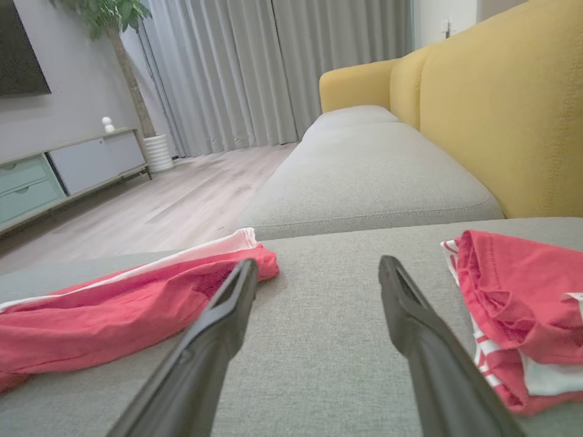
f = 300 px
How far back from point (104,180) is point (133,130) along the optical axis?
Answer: 0.37 meters
